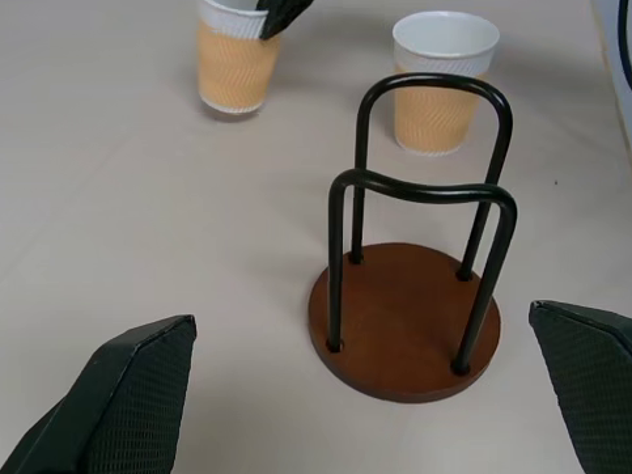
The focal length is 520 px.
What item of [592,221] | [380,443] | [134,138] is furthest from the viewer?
[134,138]

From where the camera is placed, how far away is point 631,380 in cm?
7.2

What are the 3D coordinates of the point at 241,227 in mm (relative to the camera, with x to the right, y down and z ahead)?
(-48, -6, 329)

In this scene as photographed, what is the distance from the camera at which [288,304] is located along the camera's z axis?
0.285 meters

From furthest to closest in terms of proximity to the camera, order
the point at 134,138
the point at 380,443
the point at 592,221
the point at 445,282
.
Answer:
1. the point at 134,138
2. the point at 592,221
3. the point at 445,282
4. the point at 380,443

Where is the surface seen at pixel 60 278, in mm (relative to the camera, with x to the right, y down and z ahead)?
(-152, 25, 301)

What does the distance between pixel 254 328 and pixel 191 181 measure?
138 millimetres

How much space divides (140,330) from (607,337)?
0.077 metres

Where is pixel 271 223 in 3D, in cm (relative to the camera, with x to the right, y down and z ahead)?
(-2.9, -0.9, 33.2)

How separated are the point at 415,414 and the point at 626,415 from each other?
179 mm

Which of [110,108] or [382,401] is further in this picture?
[110,108]

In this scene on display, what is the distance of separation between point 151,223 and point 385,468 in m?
0.209

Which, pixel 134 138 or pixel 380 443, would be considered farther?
pixel 134 138

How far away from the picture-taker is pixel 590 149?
1.288 ft

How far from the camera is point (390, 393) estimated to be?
9.53 inches

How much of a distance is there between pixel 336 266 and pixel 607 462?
0.489ft

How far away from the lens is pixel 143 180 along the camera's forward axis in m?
0.368

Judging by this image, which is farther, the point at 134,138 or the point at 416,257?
the point at 134,138

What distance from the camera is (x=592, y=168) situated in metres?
0.378

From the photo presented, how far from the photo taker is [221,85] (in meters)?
0.399

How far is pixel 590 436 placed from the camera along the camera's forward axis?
3.26 inches

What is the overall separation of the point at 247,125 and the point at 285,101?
0.044 meters

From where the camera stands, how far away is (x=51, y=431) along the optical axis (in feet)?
0.202
